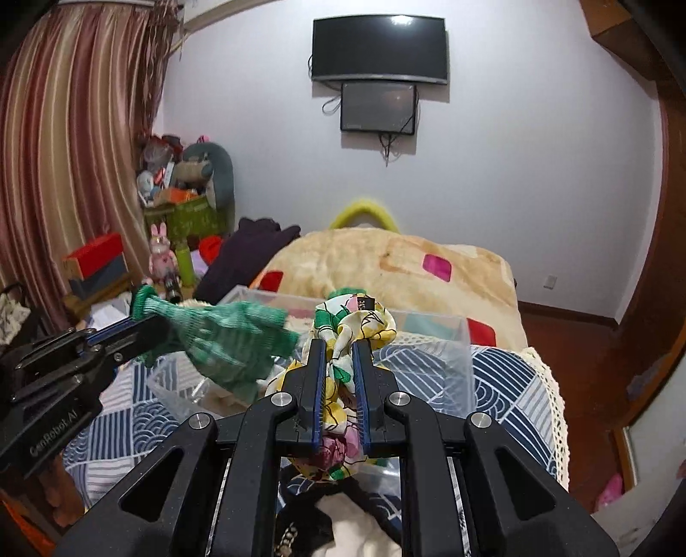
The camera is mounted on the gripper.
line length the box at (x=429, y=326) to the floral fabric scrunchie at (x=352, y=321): 15 cm
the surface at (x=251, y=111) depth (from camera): 136 cm
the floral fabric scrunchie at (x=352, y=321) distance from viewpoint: 13 cm
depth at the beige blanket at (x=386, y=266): 68 cm
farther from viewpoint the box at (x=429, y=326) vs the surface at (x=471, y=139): the surface at (x=471, y=139)
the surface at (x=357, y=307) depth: 14 cm
